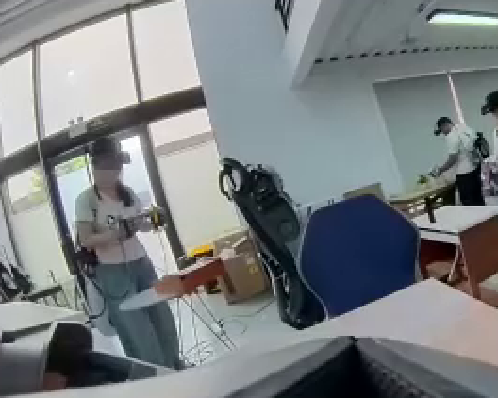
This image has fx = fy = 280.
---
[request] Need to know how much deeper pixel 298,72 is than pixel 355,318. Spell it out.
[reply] Two hundred eighty-four centimetres
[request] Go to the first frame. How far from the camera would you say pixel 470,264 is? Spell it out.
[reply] One hundred fifteen centimetres
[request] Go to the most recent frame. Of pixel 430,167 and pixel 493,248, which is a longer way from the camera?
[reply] Pixel 430,167
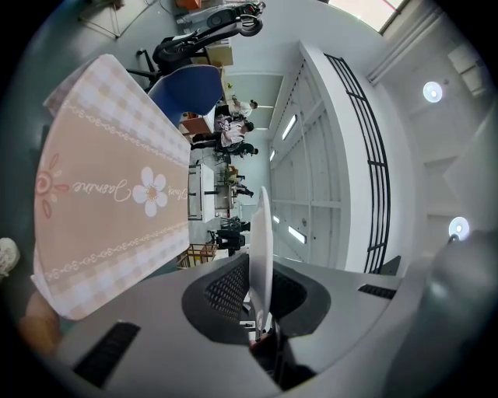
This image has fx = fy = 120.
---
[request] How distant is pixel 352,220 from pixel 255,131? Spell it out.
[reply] Four hundred eighty-three centimetres
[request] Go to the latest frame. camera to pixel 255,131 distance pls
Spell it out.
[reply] Four hundred seventy centimetres
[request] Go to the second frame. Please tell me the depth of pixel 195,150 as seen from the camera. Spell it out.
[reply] Two hundred fifty-eight centimetres
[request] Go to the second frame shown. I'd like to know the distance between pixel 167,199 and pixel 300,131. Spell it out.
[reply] Three hundred thirty-nine centimetres
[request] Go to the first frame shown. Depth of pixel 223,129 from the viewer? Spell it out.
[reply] Three hundred seventy-seven centimetres
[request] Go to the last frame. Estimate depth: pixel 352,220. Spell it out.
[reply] One hundred twenty-five centimetres
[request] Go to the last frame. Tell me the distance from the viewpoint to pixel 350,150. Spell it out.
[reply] One hundred twenty-five centimetres
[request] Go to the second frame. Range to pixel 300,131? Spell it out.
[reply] Two hundred seventy-four centimetres
